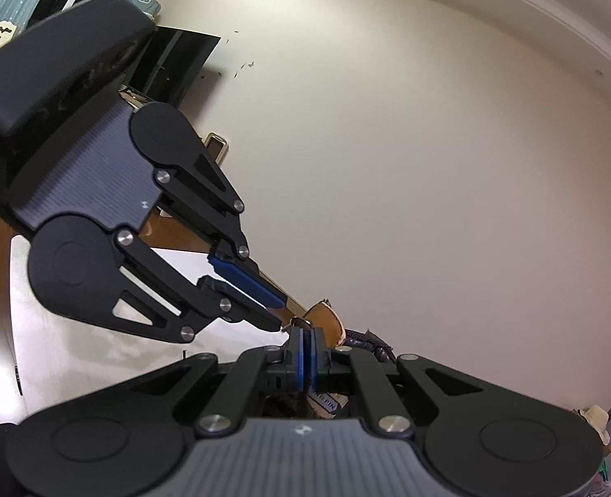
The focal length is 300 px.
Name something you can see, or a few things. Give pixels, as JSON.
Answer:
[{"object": "boot collar", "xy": [324, 314]}, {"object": "white table", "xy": [78, 335]}]

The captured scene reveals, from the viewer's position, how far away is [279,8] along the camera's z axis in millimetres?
1961

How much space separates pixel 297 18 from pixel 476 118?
1534 millimetres

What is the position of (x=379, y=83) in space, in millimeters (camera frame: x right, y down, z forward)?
(468, -1045, 1695)

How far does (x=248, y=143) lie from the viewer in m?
2.092

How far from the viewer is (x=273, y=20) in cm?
198.9

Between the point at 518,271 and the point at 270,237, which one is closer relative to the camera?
the point at 518,271

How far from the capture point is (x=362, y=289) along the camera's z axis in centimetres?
179.3

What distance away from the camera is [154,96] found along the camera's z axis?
2317 mm

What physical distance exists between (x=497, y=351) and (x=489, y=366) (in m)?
0.103

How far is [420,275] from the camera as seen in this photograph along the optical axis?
5.415 ft

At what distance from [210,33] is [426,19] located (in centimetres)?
190.8

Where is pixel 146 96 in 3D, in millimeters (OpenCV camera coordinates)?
(-1506, -1468, 2378)

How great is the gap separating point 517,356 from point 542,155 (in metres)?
1.179

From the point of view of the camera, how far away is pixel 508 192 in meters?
1.426

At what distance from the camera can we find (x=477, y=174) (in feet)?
4.907
